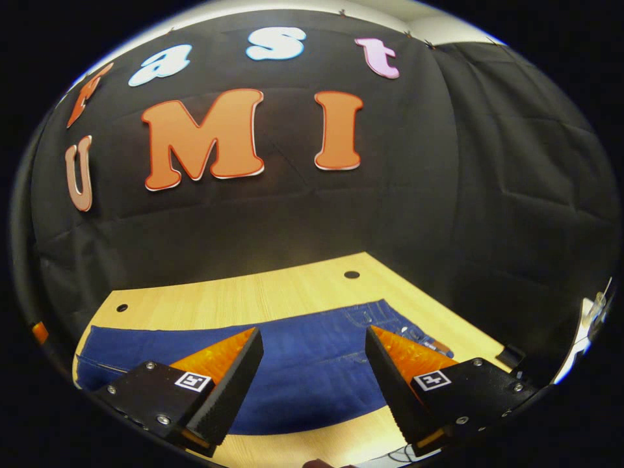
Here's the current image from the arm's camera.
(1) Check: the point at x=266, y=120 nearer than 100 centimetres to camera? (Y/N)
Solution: Y
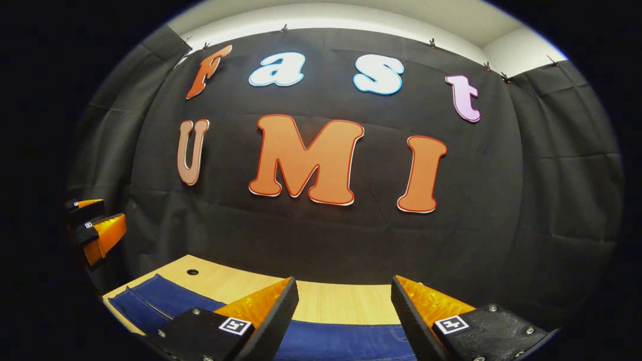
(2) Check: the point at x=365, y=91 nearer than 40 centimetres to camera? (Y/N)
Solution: N
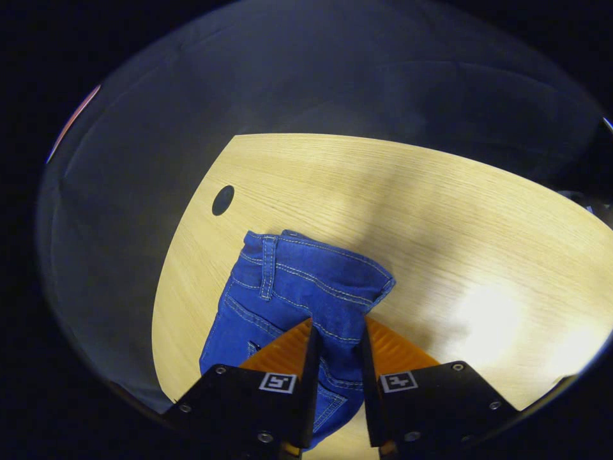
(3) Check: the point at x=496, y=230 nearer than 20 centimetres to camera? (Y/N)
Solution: Y
